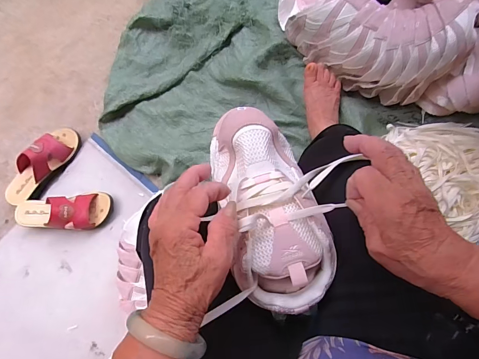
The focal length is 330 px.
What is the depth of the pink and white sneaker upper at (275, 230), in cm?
34.6
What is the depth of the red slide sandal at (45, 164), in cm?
79.1
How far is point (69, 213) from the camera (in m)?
0.732
